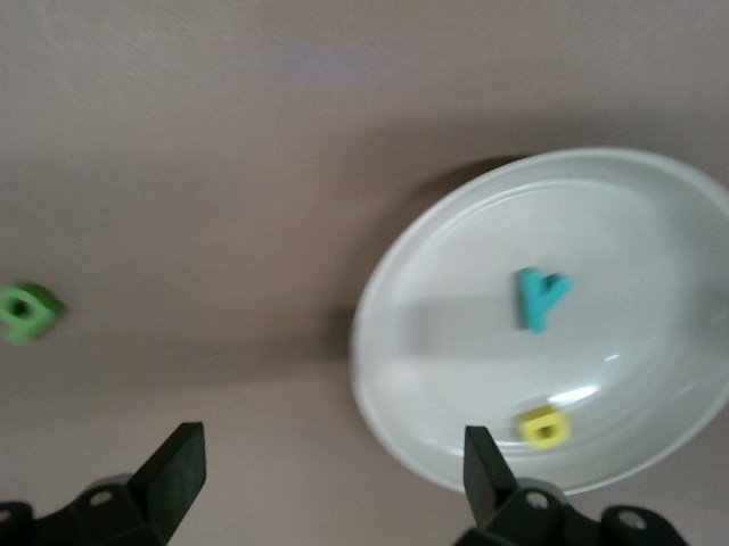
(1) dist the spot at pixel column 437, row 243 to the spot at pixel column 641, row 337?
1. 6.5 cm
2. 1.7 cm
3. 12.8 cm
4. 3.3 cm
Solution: 3. 12.8 cm
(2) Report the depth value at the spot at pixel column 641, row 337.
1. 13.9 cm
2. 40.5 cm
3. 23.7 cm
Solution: 3. 23.7 cm
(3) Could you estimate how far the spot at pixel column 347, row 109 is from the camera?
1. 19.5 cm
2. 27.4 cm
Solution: 1. 19.5 cm
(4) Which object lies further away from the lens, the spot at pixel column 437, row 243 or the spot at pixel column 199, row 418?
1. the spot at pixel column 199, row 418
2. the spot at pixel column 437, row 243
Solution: 1. the spot at pixel column 199, row 418
